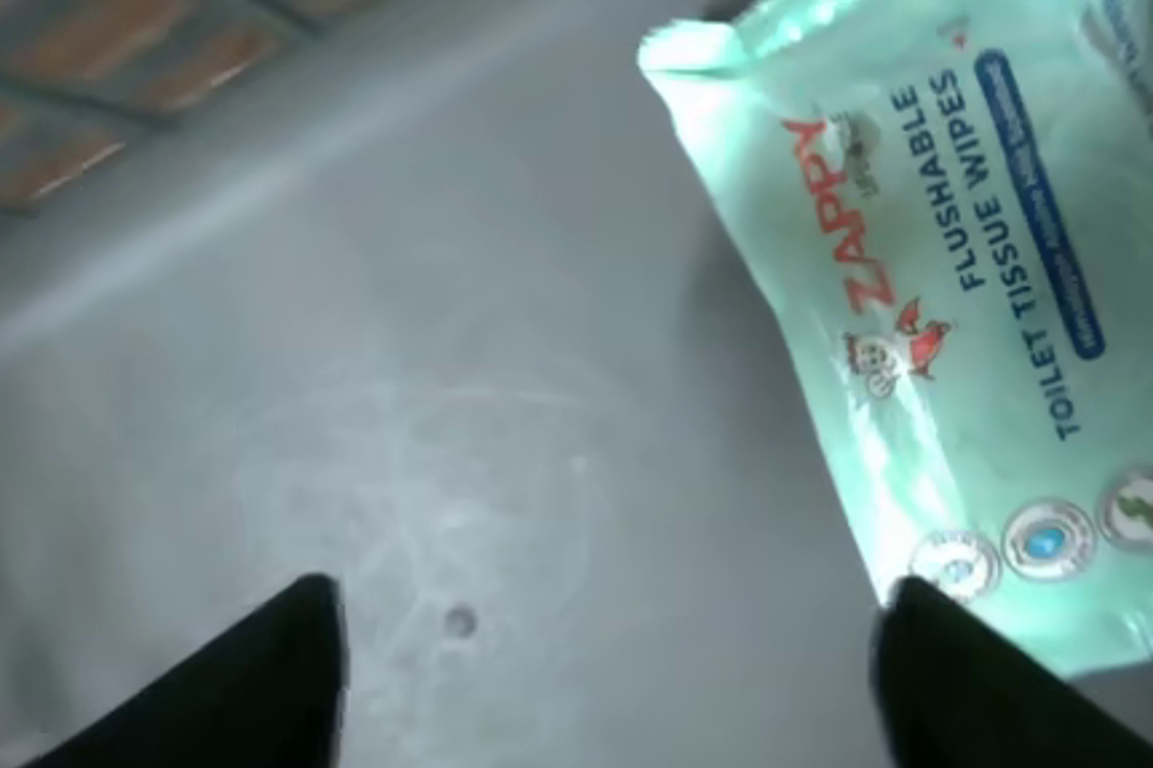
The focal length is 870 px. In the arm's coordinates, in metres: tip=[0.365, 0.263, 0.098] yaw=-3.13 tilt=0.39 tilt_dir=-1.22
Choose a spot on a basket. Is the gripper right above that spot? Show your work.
Basket: at (357, 343)
Where the gripper would land: (650, 453)
Gap right in the image: about -0.062 m
Gap up in the image: about 0.020 m
Image right, in the arm's axes = (cos(yaw), sin(yaw)) = (cos(-3.13), sin(-3.13)) = (-1.000, -0.012)
Image up, in the arm's axes = (-sin(yaw), cos(yaw)) = (0.012, -1.000)
Move = gap right * image right + gap up * image up = -0.062 * (-1.000, -0.012) + 0.020 * (0.012, -1.000) = (0.062, -0.019) m
New position = tip + move = (0.365, 0.263) + (0.062, -0.019) = (0.427, 0.244) m
Distance to move = sqrt(0.062^2 + (-0.019)^2) = 0.065 m
Lined up (within 0.02 m)? 0.065 >= 0.02, so no
